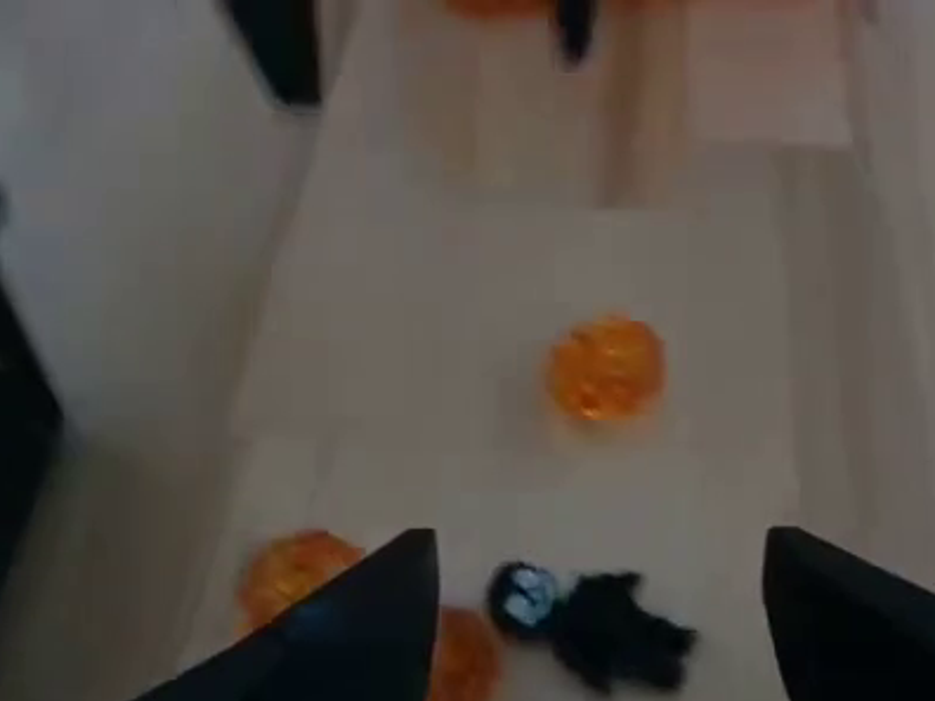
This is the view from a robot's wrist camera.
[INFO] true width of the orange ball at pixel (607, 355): 2.2 cm
